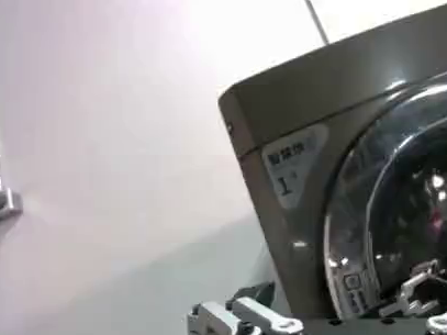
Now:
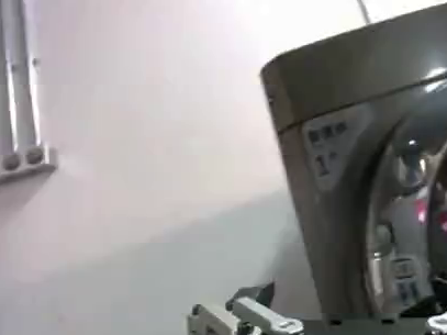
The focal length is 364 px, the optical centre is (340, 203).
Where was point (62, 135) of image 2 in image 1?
[24, 177]
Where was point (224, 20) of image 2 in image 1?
[184, 51]
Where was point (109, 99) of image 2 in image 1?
[73, 138]
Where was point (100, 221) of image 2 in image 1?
[72, 261]
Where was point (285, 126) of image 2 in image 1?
[245, 152]
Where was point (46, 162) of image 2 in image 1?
[10, 207]
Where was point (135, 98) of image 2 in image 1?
[100, 134]
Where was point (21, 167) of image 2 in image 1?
out of view
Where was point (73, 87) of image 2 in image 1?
[33, 129]
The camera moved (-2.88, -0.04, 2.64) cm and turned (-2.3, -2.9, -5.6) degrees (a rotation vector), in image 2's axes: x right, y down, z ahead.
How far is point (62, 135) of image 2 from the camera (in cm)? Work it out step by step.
In image 1: (24, 177)
Lens distortion: small
Corrected for the turn = (24, 177) rotated by (2.3, 2.9, 5.6) degrees = (58, 135)
Parallax in x = 58 - 62 = -4 px, too small to triangulate
Estimated depth ≈ 131.3 cm
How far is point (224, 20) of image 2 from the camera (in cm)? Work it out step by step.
In image 1: (184, 51)
Lens distortion: small
Corrected for the turn = (184, 51) rotated by (2.3, 2.9, 5.6) degrees = (219, 23)
Parallax in x = 219 - 224 = -5 px, too small to triangulate
Estimated depth ≈ 145.5 cm
